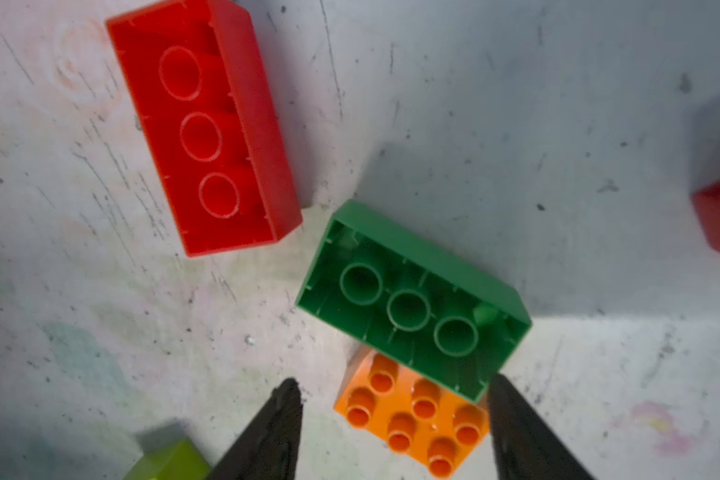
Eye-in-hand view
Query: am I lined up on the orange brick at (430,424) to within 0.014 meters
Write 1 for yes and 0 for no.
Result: 0
